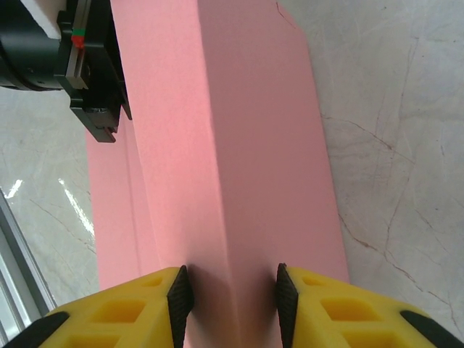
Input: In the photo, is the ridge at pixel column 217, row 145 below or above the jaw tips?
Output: above
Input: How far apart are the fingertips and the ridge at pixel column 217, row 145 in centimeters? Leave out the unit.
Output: 4.5
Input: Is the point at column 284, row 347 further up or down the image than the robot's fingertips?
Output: down
